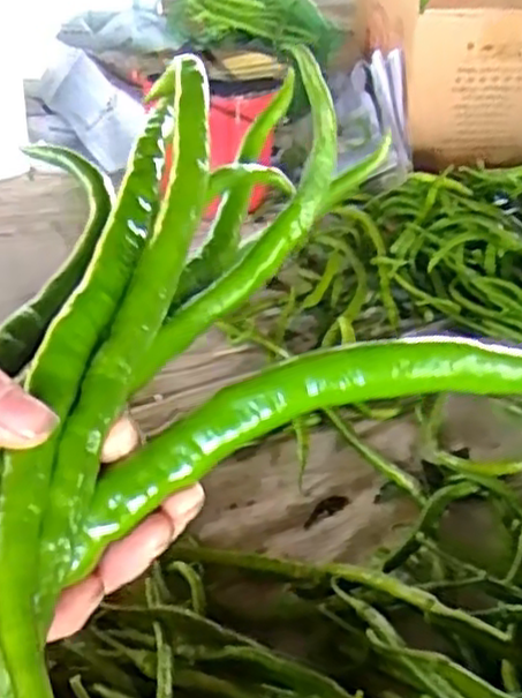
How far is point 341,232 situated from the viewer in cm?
128.8

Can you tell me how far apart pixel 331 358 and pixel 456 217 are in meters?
0.954

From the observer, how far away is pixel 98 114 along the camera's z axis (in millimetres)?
1546

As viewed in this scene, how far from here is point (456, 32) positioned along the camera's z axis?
4.631 ft

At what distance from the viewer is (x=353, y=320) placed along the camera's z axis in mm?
1141

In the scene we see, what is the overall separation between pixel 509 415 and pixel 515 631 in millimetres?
335

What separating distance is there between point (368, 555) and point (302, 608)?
106 millimetres

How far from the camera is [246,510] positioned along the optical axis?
0.858m

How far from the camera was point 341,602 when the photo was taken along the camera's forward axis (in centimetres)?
75.1

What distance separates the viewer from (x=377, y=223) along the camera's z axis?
4.284ft

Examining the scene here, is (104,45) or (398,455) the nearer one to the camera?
(398,455)

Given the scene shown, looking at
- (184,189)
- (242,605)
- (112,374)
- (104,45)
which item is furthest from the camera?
(104,45)

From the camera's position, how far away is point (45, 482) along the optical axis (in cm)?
22.6

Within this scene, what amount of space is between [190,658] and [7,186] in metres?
0.979

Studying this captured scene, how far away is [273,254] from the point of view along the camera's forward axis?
30.4 centimetres

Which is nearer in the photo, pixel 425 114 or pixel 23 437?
pixel 23 437

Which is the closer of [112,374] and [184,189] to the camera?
[112,374]

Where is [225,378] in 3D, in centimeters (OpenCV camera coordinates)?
(-4.7, 3.9, 107.5)

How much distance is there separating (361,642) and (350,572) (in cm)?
6.1

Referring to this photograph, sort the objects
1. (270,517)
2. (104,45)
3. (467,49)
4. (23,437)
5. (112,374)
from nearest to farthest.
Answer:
1. (23,437)
2. (112,374)
3. (270,517)
4. (467,49)
5. (104,45)

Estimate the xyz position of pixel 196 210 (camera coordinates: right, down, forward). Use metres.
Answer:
(-0.023, -0.048, 0.287)

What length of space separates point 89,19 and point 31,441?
178.6 centimetres

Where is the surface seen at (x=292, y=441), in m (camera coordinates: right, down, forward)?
(0.036, 0.106, 0.940)
